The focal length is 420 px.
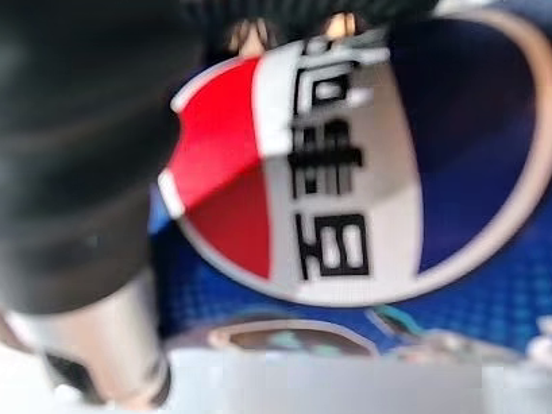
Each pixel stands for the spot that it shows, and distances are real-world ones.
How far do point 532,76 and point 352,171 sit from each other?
1.18 inches

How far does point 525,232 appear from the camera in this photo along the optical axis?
73mm

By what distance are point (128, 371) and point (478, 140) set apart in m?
0.08

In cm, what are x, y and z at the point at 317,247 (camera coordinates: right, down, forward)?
(0.8, 0.8, 7.9)

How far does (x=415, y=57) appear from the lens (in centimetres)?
8.1

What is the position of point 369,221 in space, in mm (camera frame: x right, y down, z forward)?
(16, 3, 77)

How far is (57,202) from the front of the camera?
0.191ft

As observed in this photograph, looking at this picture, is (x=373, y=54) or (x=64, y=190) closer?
(x=64, y=190)

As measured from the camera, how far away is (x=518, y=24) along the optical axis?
7.8 centimetres

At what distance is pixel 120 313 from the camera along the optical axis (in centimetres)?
7.5

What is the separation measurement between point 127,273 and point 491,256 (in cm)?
6.2

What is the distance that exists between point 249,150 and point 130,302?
0.04 metres

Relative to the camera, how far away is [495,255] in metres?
0.07

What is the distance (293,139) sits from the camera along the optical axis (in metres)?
0.08

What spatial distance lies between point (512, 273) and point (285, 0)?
63mm

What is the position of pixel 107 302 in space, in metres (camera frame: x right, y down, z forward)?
(-0.030, 0.017, 0.073)

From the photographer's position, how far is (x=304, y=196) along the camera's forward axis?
7.9 centimetres

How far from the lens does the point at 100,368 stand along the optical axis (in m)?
0.08

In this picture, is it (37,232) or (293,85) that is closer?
(37,232)

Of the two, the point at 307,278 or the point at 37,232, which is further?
the point at 307,278
